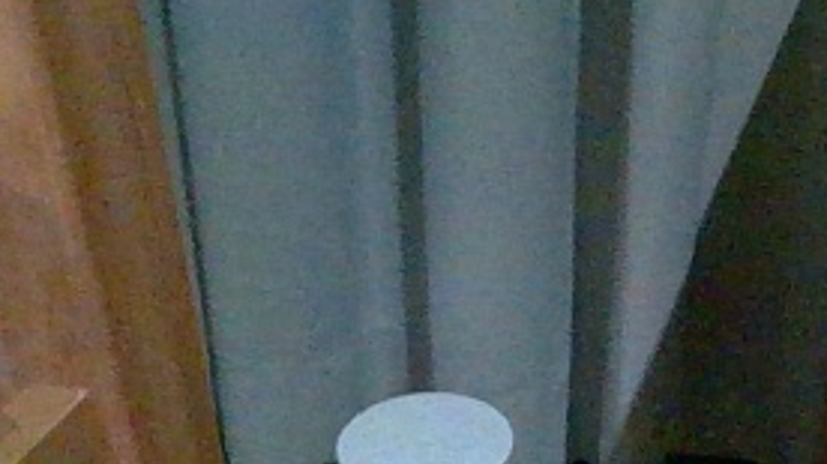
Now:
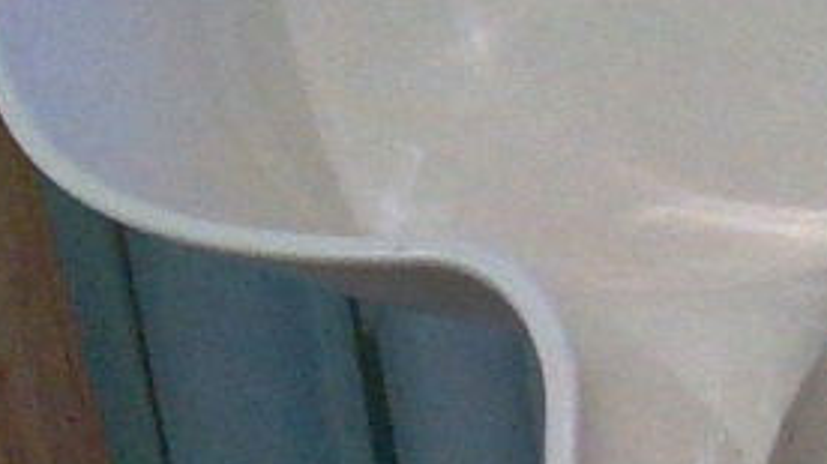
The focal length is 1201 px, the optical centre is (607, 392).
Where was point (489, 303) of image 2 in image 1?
out of view
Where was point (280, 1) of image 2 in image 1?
out of view
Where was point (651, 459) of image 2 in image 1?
out of view
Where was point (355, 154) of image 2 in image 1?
out of view
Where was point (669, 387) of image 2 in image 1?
out of view
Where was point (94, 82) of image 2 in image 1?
out of view
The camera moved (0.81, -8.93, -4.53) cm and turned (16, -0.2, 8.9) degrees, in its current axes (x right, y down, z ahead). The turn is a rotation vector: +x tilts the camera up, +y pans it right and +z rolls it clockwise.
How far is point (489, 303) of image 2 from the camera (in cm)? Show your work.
Match in image 1: out of view, so can't triangulate
Estimated depth: about 11.1 cm
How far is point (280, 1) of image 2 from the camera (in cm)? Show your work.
Match in image 1: out of view, so can't triangulate
Estimated depth: about 22.3 cm
